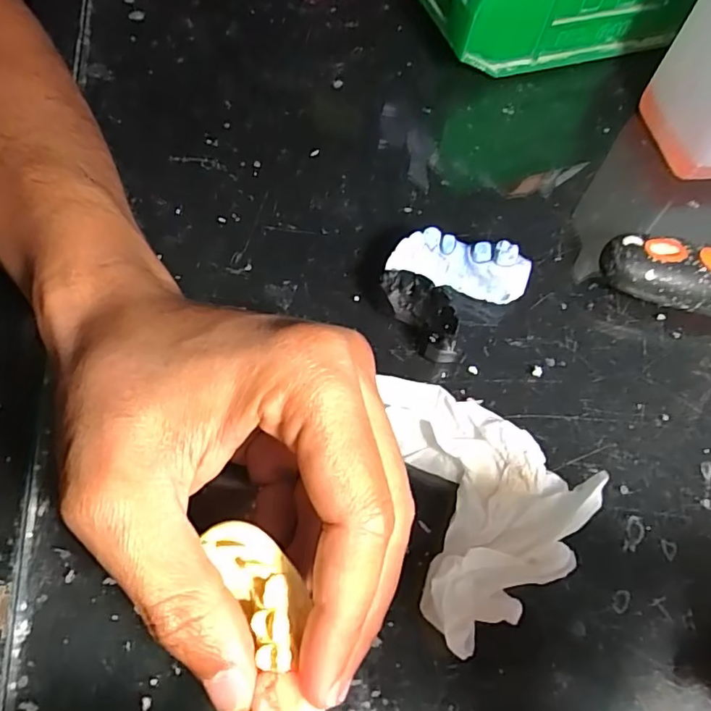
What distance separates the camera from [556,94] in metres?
0.345

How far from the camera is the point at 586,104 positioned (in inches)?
14.15

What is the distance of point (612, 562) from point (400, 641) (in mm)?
83

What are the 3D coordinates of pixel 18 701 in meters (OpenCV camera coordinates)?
(-0.107, 0.110, 0.174)

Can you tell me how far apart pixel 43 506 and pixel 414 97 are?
0.283 meters

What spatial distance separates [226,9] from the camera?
1.159ft

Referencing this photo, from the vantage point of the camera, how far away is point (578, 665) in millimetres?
186

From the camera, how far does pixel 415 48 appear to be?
0.327 meters

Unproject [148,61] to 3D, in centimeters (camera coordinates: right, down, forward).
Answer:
(-12.2, -17.3, 32.2)

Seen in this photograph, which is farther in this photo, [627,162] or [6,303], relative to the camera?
[627,162]

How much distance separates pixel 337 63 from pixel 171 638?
0.316 metres

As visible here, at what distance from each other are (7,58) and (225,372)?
180 millimetres

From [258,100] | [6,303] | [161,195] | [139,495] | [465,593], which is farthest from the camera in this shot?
[258,100]

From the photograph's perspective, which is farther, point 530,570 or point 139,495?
point 530,570

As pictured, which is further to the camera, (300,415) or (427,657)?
(427,657)

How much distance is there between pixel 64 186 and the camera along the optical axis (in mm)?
190

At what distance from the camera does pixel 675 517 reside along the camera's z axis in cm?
21.1

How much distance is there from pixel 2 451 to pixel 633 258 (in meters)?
0.271

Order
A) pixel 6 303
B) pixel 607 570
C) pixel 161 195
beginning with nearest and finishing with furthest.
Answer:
1. pixel 607 570
2. pixel 6 303
3. pixel 161 195

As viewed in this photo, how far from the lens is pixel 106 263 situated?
0.582 feet

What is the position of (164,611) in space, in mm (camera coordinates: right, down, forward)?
(-46, 62, 132)

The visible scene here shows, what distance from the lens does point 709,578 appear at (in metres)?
0.200

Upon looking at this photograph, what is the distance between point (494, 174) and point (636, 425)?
0.239 meters
